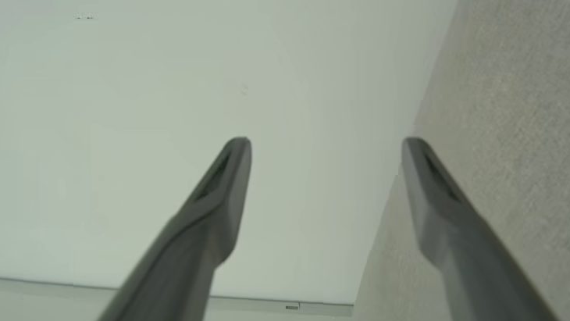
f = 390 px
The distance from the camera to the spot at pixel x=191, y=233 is 8.0 centimeters.
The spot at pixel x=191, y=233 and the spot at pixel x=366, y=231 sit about 83.0 centimeters from each other.
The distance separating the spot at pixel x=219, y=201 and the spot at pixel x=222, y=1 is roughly 54.3 centimeters.
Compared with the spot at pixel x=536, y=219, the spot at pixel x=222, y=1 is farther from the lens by 36.4 centimeters.
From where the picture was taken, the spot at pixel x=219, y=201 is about 8.7 centimeters away.
